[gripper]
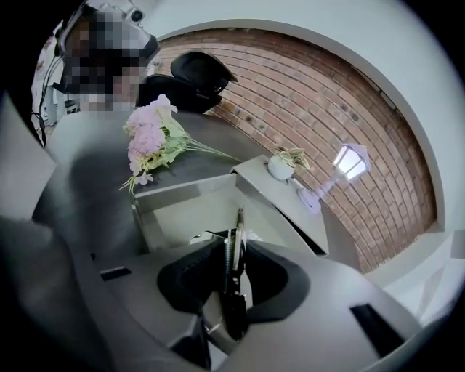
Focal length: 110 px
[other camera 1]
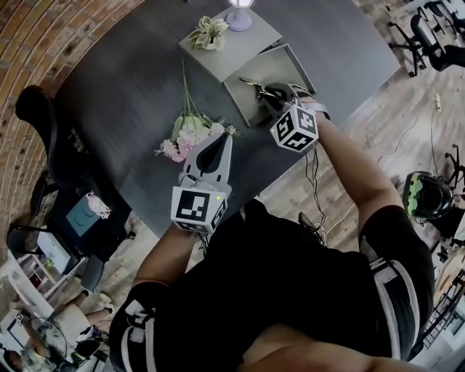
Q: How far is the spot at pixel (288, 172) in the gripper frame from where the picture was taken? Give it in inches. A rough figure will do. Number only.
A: 9
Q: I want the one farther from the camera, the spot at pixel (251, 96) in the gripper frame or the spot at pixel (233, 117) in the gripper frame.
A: spot at pixel (233, 117) in the gripper frame
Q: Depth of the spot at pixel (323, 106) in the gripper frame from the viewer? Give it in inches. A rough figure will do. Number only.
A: 15
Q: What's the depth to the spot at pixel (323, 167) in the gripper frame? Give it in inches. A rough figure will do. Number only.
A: 19
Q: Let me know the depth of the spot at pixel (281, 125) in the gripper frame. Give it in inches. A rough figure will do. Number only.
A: 21
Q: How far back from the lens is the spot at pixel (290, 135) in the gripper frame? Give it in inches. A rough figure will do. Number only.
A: 21
